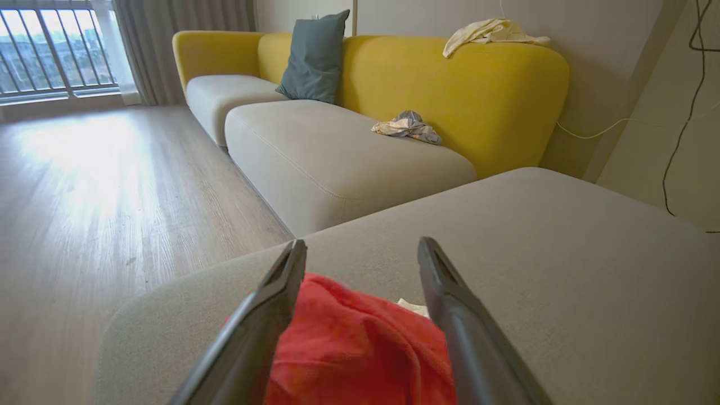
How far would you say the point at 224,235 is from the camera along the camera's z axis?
101.8cm

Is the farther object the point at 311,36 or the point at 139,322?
the point at 311,36

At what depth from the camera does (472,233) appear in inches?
19.19

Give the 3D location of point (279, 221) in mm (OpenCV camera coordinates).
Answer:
(-313, 76, 1098)

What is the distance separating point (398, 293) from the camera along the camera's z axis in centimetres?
36.9

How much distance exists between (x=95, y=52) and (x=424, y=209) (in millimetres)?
3328

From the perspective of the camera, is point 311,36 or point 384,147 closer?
point 384,147

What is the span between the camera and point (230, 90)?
1534 millimetres

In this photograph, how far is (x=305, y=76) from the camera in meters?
1.41

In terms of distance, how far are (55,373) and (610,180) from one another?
1.63 metres

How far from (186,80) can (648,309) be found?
2659 millimetres

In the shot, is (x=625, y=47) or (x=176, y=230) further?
(x=176, y=230)

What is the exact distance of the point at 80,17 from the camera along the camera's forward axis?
2196 mm

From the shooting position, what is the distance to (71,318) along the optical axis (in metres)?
0.70

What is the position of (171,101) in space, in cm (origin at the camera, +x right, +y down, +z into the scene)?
(-185.2, -99.3, 270.7)

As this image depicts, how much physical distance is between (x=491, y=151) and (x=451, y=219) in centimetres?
42.3

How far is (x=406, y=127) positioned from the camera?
0.90 metres

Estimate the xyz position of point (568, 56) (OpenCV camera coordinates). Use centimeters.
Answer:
(64.5, -44.8, 83.3)

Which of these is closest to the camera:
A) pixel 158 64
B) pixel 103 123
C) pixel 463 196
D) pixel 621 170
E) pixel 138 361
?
pixel 138 361

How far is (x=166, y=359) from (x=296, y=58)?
1495 millimetres

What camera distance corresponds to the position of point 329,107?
1.21m

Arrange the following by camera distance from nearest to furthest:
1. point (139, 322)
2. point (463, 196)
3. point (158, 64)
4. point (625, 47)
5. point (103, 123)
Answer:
point (139, 322), point (463, 196), point (625, 47), point (103, 123), point (158, 64)

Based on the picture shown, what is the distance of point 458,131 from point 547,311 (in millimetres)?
673
